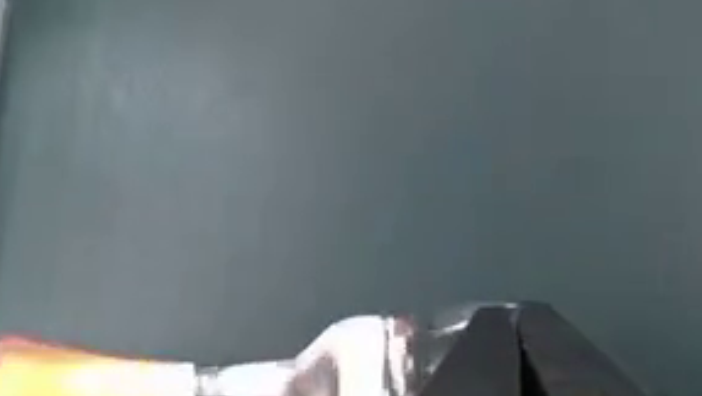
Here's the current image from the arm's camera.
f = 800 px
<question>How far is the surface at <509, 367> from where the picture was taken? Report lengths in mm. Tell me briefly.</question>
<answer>The surface at <509, 367> has a depth from the camera of 84 mm.</answer>
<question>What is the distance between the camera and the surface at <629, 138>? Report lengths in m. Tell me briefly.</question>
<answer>Along the camera's viewing axis, the surface at <629, 138> is 0.180 m out.</answer>
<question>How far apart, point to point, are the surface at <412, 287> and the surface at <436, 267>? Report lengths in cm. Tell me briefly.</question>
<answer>The distance separating the surface at <412, 287> and the surface at <436, 267> is roughly 0.8 cm.</answer>
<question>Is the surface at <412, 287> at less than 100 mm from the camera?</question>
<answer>no</answer>
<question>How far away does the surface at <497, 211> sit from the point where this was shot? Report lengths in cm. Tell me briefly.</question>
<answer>Measured from the camera, the surface at <497, 211> is 19.1 cm away.</answer>
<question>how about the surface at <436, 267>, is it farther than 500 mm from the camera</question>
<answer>no</answer>
